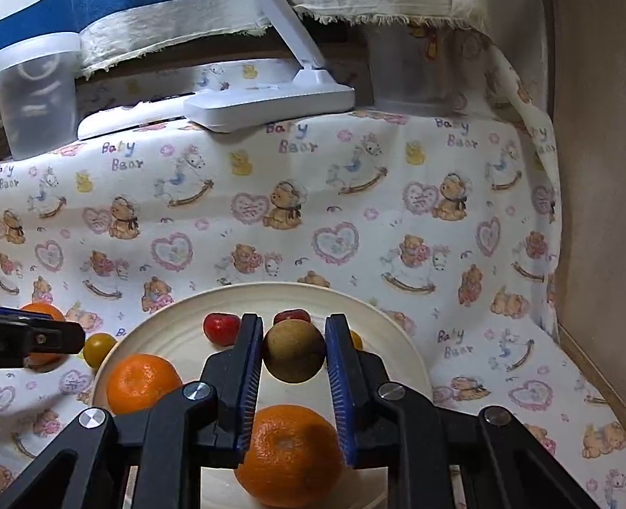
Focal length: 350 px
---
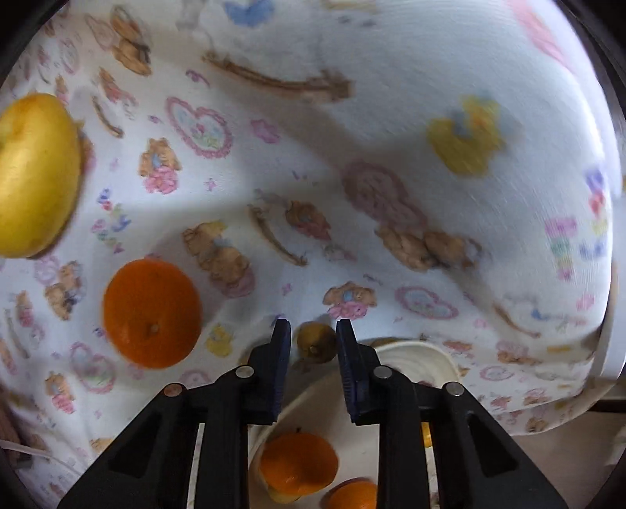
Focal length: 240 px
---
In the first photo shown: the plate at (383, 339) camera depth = 224 millimetres
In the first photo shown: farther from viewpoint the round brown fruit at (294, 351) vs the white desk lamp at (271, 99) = The white desk lamp
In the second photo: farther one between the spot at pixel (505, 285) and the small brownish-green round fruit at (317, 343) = The small brownish-green round fruit at (317, 343)
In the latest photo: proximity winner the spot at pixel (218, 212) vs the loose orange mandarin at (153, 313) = The loose orange mandarin at (153, 313)
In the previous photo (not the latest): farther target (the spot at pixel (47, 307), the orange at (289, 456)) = The spot at pixel (47, 307)
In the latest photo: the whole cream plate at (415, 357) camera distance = 149 millimetres
